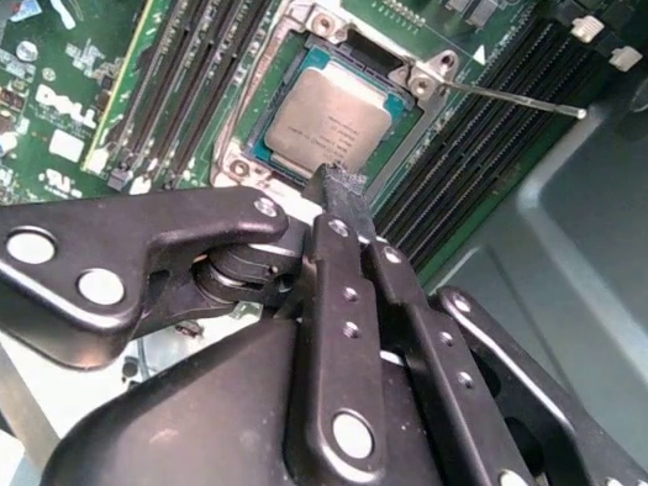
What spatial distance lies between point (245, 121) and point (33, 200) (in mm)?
111

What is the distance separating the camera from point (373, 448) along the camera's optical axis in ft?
0.207

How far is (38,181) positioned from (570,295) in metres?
0.230

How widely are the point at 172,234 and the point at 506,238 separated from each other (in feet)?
0.570

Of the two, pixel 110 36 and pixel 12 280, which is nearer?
pixel 12 280

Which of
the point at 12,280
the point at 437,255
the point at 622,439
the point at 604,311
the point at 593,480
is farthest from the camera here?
the point at 437,255

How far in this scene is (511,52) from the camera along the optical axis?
0.192 metres

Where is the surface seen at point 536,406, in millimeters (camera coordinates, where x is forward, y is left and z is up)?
(101, -42, -33)

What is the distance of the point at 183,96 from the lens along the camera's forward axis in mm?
196

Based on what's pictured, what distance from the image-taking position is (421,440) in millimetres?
79

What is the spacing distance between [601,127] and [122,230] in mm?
203

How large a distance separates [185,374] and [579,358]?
0.143m

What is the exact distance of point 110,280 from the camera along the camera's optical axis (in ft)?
0.228

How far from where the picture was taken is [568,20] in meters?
0.172

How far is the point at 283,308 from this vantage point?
109mm

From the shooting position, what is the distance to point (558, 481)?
9.1cm

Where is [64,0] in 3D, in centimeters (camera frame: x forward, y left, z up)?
(17.8, 10.0, 9.3)

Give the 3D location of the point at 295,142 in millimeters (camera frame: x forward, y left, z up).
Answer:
(204, 12, 42)

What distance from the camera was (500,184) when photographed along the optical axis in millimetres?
227

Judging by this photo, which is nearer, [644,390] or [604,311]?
[644,390]

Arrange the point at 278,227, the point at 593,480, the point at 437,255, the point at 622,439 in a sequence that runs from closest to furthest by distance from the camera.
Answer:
1. the point at 593,480
2. the point at 278,227
3. the point at 622,439
4. the point at 437,255

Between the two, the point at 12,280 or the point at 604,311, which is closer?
the point at 12,280

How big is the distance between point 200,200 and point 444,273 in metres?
0.174
